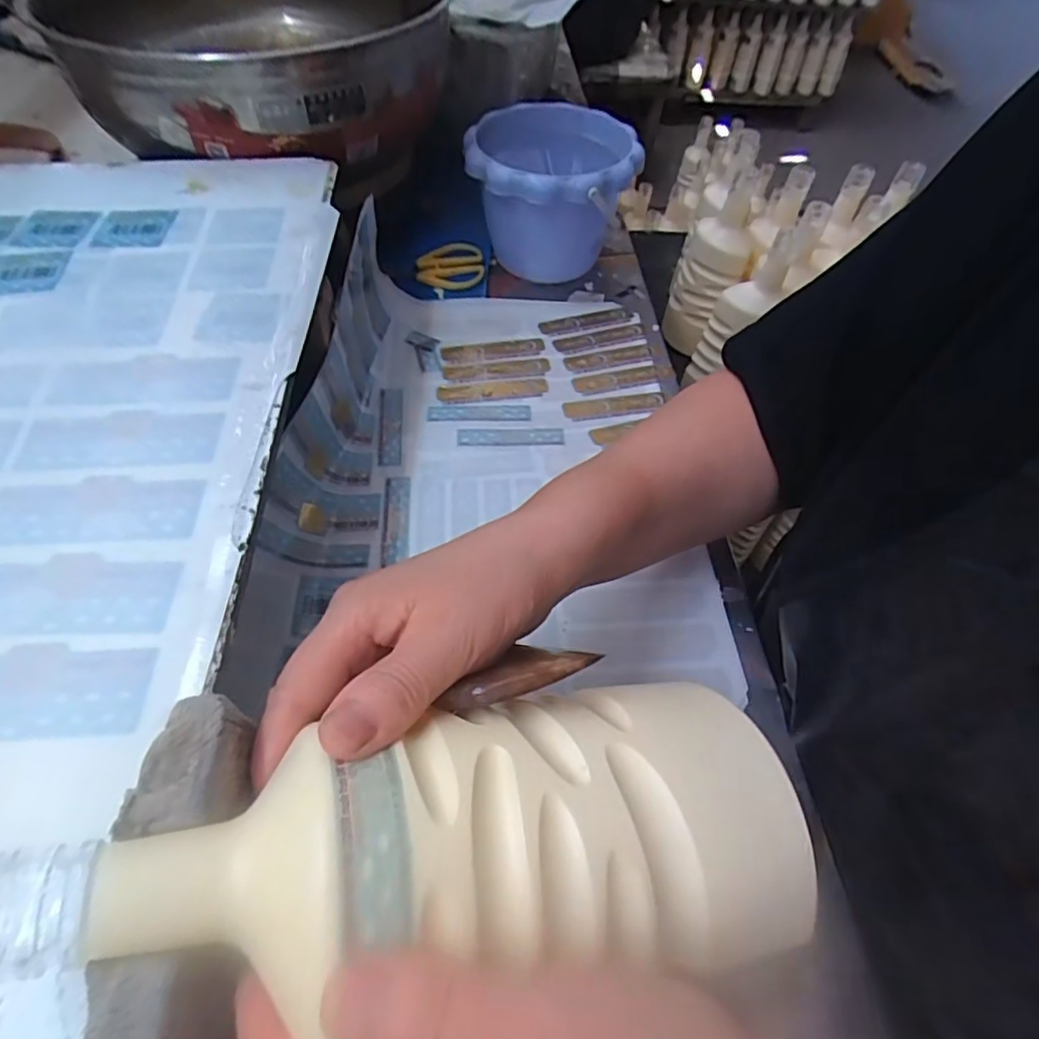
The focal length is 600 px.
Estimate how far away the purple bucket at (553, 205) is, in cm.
54.7
